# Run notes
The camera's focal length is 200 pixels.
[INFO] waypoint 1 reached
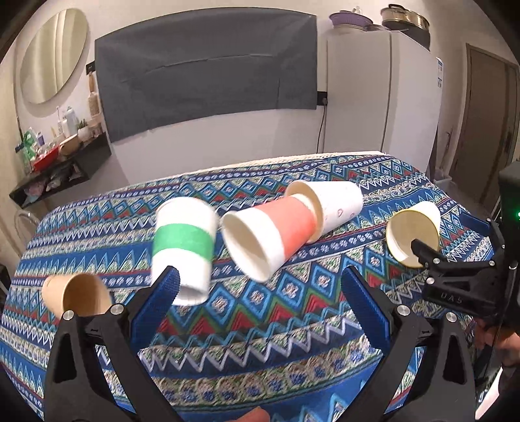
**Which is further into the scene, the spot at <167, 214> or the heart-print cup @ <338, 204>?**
The heart-print cup @ <338, 204>.

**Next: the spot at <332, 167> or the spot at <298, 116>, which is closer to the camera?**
The spot at <332, 167>.

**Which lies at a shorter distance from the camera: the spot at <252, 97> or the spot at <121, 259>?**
The spot at <121, 259>.

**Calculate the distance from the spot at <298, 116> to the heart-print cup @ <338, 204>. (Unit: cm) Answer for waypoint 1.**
98.2 cm.

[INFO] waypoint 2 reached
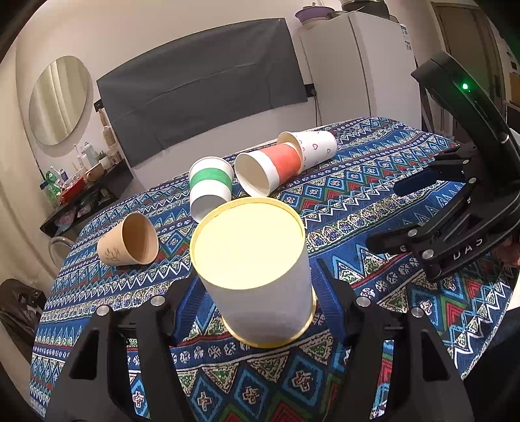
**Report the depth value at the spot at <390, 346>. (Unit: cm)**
9.3 cm.

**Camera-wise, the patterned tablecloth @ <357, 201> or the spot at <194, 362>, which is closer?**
The spot at <194, 362>.

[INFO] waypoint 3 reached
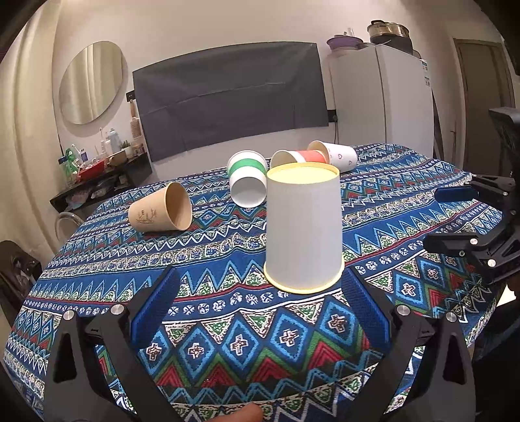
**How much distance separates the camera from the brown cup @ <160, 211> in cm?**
23.7 cm.

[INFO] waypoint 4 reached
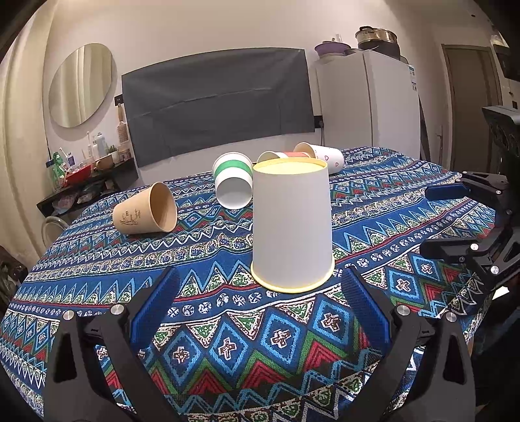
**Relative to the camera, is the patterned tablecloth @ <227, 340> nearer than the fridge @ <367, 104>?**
Yep.

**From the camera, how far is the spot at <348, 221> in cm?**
22.6 cm.

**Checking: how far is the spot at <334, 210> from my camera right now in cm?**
25.4 cm.

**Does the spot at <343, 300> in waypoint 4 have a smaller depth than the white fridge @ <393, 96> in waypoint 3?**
Yep.

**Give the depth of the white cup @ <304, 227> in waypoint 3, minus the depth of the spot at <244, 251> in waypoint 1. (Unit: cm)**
-8.6 cm.

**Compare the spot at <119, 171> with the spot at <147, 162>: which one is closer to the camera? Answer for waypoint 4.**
The spot at <119, 171>.

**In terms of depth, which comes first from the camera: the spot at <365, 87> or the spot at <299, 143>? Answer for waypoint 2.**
The spot at <299, 143>.

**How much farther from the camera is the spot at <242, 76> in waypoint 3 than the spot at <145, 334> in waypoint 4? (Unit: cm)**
90.0 cm.

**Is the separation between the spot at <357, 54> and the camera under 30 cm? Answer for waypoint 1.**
Nope.

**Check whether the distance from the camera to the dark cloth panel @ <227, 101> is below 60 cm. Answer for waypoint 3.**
Nope.

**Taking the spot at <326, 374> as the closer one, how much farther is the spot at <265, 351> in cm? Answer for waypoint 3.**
2.5 cm.

